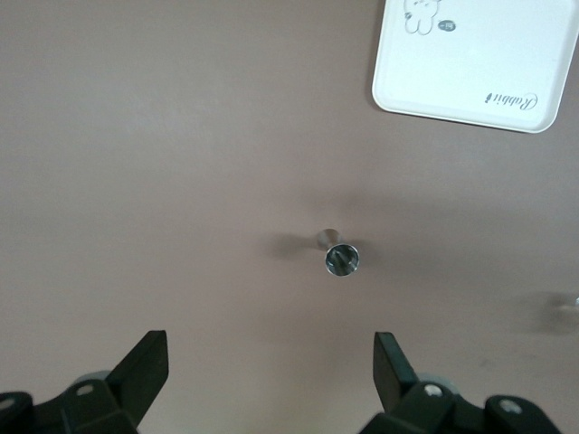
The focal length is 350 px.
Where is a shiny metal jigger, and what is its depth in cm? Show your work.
Location: (342, 257)
Edge pixels: (325, 256), (353, 246)
Apparent size = √((353 - 325)² + (256 - 246)²) = 30 px
Real size ≈ 4.1 cm
Depth = focal length × real size / apparent size = 350 × 4.1 / 30 = 47.8 cm
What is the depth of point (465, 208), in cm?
59.8
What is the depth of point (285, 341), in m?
0.628
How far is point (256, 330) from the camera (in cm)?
62.1
